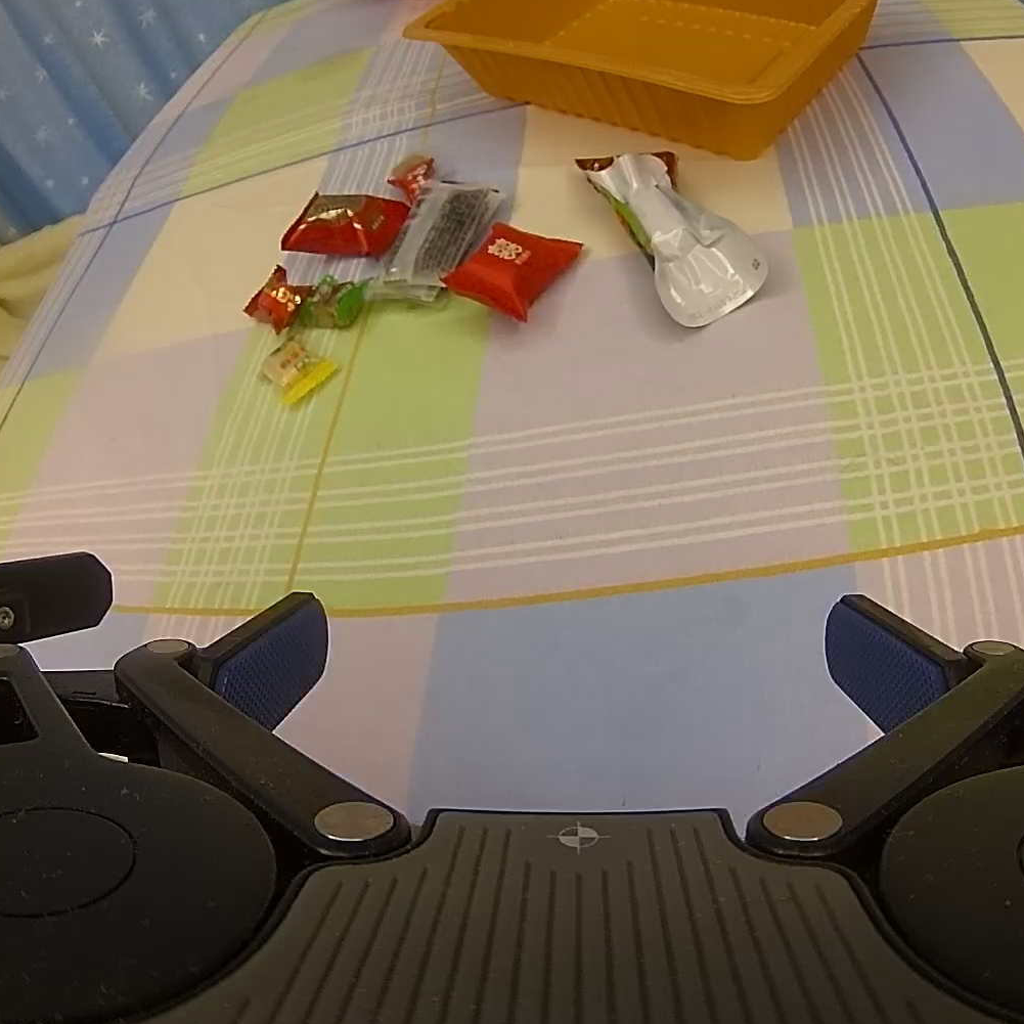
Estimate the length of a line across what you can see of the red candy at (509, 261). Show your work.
True size ≈ 3.6 cm
Edges: (485, 242), (544, 290)
Size in pixels = √((544 - 485)² + (290 - 242)²) = 76 px
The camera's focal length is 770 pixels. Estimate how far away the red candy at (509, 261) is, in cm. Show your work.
Distance = focal length · true size / size in pixels = 770 · 3.6 / 76 = 36.5 cm
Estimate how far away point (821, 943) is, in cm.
4.2
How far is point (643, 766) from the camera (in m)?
0.225
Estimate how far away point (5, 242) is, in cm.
114.7
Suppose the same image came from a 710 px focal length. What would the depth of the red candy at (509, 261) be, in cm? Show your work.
Distance = focal length · true size / size in pixels = 710 · 3.6 / 76 = 33.6 cm
